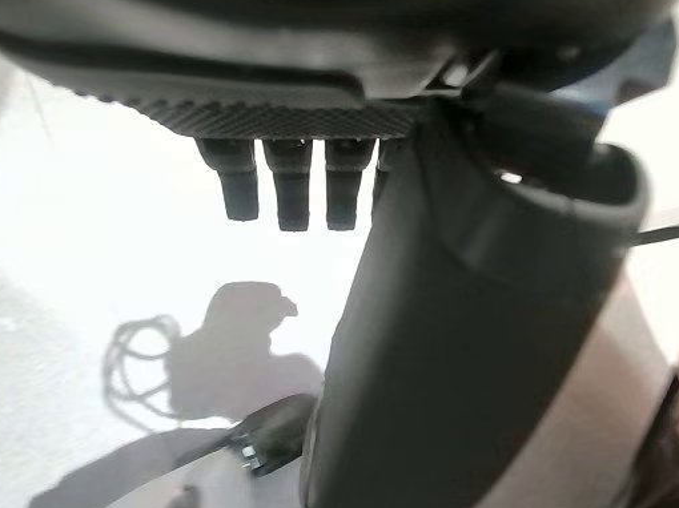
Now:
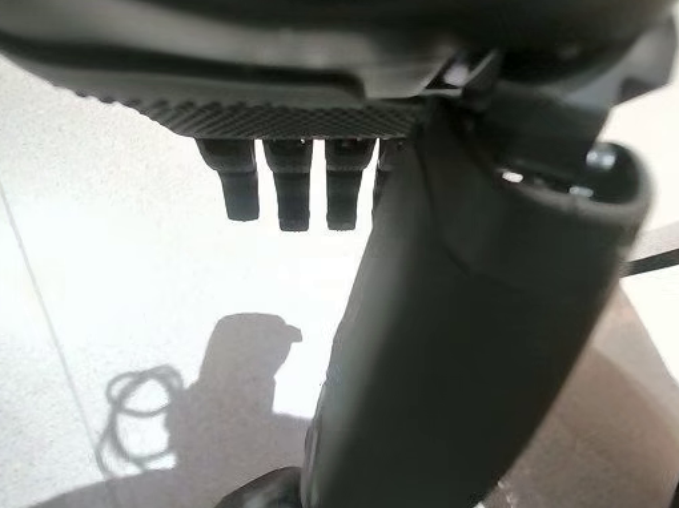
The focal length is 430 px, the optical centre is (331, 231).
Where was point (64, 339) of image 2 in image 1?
[109, 272]
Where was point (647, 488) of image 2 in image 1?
[623, 442]
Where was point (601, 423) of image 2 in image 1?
[588, 383]
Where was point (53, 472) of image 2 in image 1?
[101, 385]
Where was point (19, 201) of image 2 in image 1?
[66, 142]
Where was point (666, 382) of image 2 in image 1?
[654, 352]
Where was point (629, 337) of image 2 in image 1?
[625, 308]
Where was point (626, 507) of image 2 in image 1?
[601, 455]
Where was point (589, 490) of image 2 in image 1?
[570, 438]
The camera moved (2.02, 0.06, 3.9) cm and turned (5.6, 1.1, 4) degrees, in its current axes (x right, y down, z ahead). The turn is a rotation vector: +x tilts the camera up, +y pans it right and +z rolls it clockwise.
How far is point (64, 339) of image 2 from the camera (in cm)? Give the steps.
Match in image 1: (109, 272)
Lens distortion: small
With the camera's turn undone = (109, 272) rotated by (-5.6, -1.1, -4) degrees = (100, 332)
Parallax in x = 100 - 64 = 36 px
Pixels from centre = 100 - 331 = -231 px
Depth = (focal length * move right - pixels from centre * move ahead) / parallax = (430 * 2.02 - (-231) * 3.9) / 36 = (868.6 - (-900.9)) / 36 = 1769.5 / 36 = 49.2 cm
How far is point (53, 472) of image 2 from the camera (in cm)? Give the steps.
Match in image 1: (101, 385)
Lens distortion: small
With the camera's turn undone = (101, 385) rotated by (-5.6, -1.1, -4) degrees = (93, 453)
Parallax in x = 93 - 53 = 40 px
Pixels from centre = 93 - 331 = -238 px
Depth = (focal length * move right - pixels from centre * move ahead) / parallax = (430 * 2.02 - (-238) * 3.9) / 40 = (868.6 - (-928.2)) / 40 = 1796.8 / 40 = 44.9 cm
